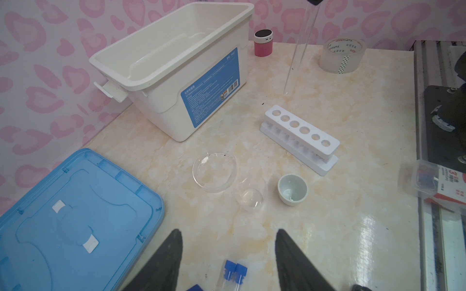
Input: Along the approach vector, what's the offset from the TCP to the white holed rack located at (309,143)?
Output: 18.6 cm
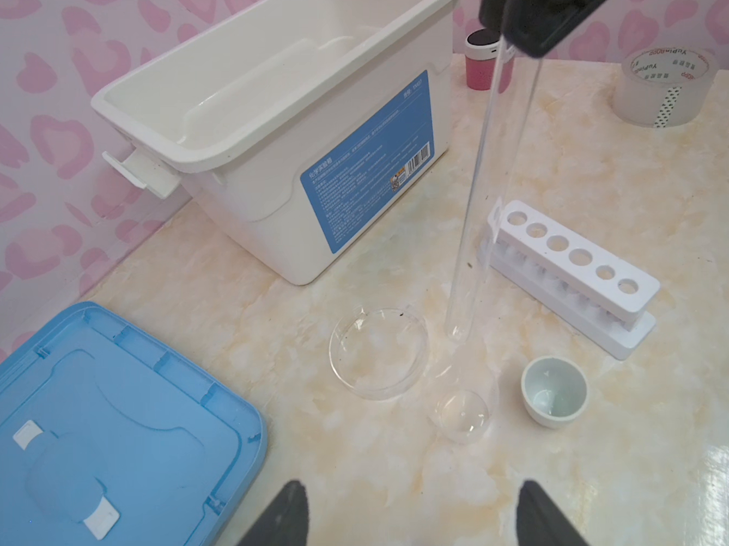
Input: Along the approach vector, what's the offset from the TCP to the white holed rack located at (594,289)?
Output: 18.5 cm
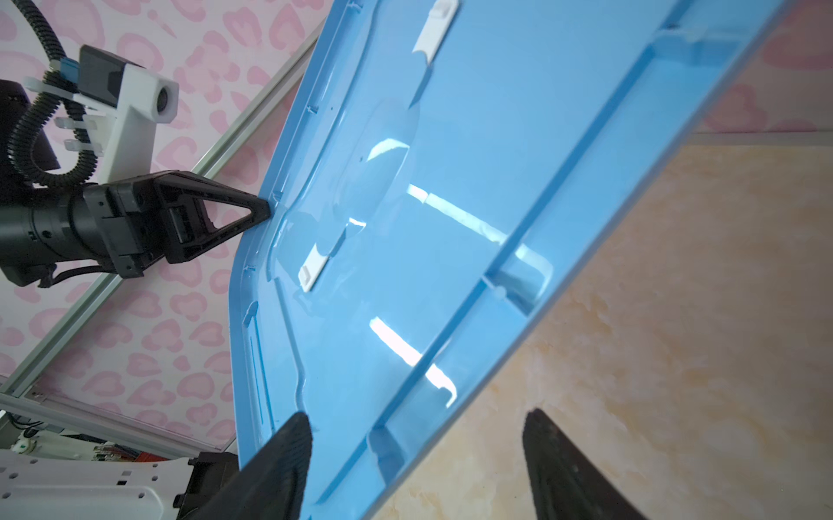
Input: Along the approach vector, what's the offset from the TCP to the blue lid?
Output: 4.7 cm
